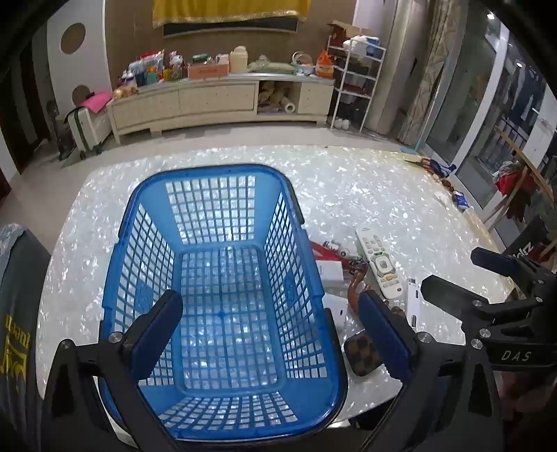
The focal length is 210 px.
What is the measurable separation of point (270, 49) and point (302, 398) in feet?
6.47

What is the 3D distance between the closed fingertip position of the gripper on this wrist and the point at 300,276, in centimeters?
6.3

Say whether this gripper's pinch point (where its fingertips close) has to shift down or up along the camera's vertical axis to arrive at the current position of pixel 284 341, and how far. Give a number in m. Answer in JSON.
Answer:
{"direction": "down", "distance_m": 0.097}

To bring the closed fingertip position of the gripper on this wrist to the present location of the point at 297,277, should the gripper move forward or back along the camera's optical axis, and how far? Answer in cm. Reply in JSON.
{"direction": "forward", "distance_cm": 6.8}

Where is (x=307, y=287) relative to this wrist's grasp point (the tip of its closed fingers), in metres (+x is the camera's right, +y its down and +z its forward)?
(0.027, 0.013, 0.039)

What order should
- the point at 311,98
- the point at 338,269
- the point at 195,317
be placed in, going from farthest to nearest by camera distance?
the point at 311,98 → the point at 338,269 → the point at 195,317

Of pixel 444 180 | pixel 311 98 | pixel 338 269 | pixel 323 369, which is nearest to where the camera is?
pixel 323 369

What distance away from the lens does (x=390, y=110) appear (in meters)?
1.53

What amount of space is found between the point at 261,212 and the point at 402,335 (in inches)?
9.33

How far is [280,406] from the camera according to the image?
0.470ft

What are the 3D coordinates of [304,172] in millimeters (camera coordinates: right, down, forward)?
(69, -129, 469)

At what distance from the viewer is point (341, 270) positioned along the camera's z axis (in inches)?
11.51

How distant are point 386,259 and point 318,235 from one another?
0.408 ft

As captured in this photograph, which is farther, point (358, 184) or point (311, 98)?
point (311, 98)

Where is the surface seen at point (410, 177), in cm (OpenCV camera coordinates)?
(40.5, -15.6, 52.8)

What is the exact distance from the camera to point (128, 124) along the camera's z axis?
124.3cm

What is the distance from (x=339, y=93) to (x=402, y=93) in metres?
0.68

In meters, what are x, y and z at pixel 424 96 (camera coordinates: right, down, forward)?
(1.376, -1.222, 1.299)

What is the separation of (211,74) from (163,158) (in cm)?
108.5

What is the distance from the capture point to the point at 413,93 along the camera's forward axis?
136.4 cm

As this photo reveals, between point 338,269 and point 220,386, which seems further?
point 338,269

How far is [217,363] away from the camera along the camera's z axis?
221 millimetres

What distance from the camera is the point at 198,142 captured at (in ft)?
4.47

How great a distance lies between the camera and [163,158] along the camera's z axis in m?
0.47

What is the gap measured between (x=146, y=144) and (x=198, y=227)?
150.7 cm

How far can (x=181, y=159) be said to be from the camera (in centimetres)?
47.3

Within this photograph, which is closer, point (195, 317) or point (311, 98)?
point (195, 317)
